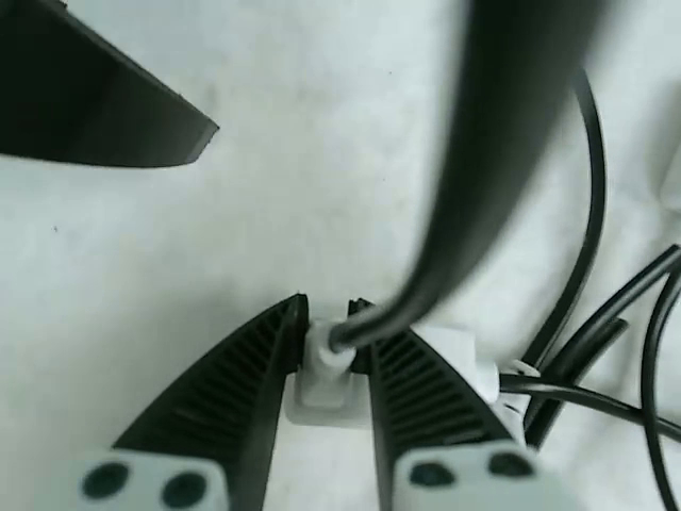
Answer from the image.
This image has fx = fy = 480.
Operator: In the actual world, the spot at pixel (x=270, y=231) is how far from the spot at pixel (x=183, y=68) (centimeters)? Roughly is fine. Digits only.
Robot: 6
Operator: does the spot at pixel (x=270, y=231) exceed 6 centimeters in distance from the camera
(yes/no)
Robot: yes
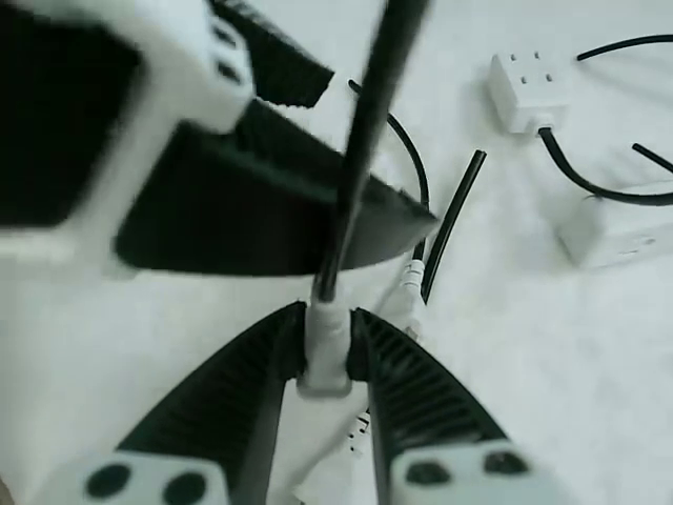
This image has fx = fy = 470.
Operator: In the actual world, the spot at pixel (x=386, y=411) is how far from the spot at pixel (x=164, y=428) (centimeters)? Roughly is fine. Digits only.
Robot: 4
Operator: does the spot at pixel (x=164, y=428) exceed 20 centimeters in distance from the camera
(yes/no)
Robot: no
